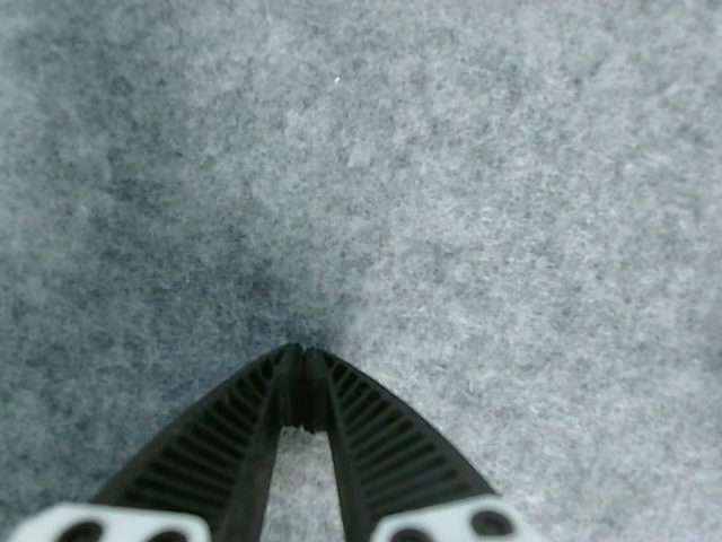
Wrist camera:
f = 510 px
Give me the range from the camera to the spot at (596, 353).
12.8 centimeters
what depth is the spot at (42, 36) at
12.7 centimeters
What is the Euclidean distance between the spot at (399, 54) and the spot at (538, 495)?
11.4 centimeters
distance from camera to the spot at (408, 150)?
12.8 centimeters
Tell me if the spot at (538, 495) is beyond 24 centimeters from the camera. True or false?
False
